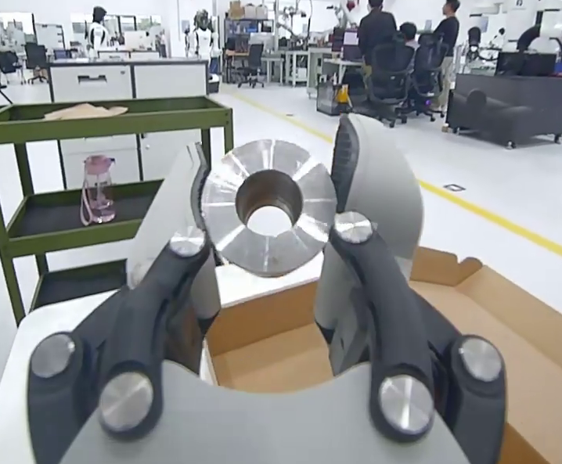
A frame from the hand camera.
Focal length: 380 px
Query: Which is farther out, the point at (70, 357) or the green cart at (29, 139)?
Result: Ranking the point at (70, 357) and the green cart at (29, 139) by depth, the farther comes out as the green cart at (29, 139).
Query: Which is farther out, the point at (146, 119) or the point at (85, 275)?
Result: Ranking the point at (146, 119) and the point at (85, 275) by depth, the farther comes out as the point at (85, 275).
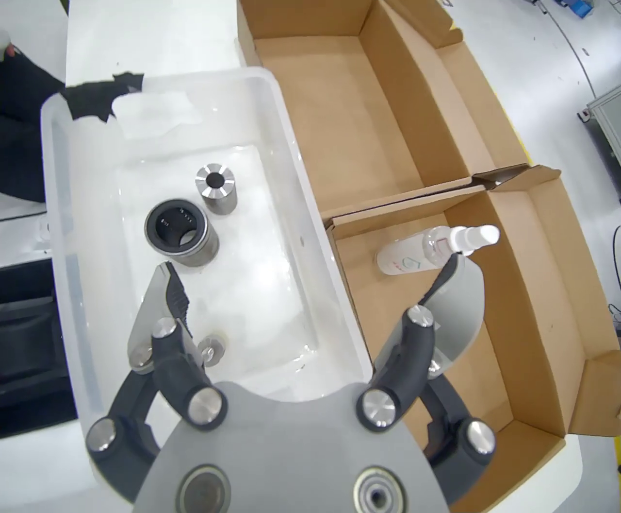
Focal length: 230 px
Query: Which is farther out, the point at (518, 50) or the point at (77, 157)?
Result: Ranking the point at (518, 50) and the point at (77, 157) by depth, the farther comes out as the point at (518, 50).
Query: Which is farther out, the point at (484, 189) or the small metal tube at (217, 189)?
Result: Ranking the point at (484, 189) and the small metal tube at (217, 189) by depth, the farther comes out as the point at (484, 189).
